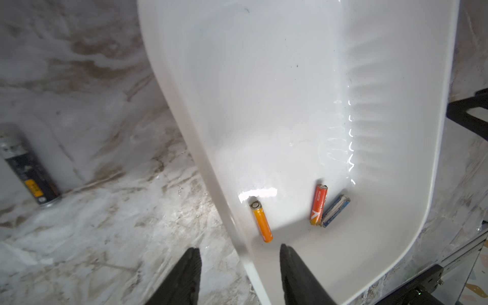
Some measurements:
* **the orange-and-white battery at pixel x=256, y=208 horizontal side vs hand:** right
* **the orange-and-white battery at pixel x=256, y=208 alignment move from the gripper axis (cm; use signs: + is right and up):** 1.4, -2.3
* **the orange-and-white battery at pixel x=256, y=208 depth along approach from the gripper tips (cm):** 6.1
